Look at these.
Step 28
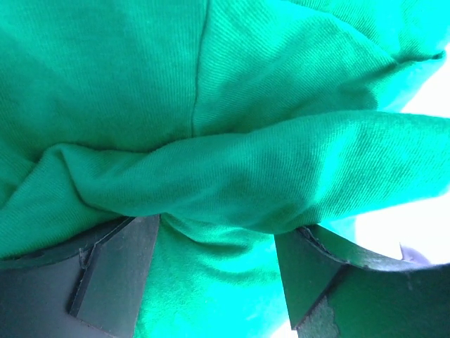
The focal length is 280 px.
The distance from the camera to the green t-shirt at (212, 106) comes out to 10 centimetres.
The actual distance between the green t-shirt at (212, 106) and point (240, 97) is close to 1 centimetre.
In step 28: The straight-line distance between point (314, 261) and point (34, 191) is 9 centimetres.
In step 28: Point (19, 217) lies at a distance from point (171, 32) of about 7 centimetres.
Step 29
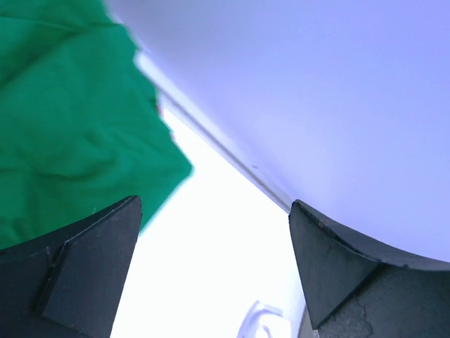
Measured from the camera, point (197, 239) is 46 centimetres away.
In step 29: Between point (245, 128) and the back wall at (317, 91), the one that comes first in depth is the back wall at (317, 91).
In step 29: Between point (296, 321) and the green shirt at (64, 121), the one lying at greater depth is point (296, 321).
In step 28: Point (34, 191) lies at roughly 9 centimetres from the camera.
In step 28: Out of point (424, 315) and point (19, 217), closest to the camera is point (424, 315).
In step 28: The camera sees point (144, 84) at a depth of 9 centimetres.
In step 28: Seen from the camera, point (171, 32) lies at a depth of 8 centimetres.
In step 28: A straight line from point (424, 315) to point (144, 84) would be 9 centimetres long.
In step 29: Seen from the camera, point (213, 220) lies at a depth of 49 centimetres.
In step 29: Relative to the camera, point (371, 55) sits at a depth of 25 centimetres.
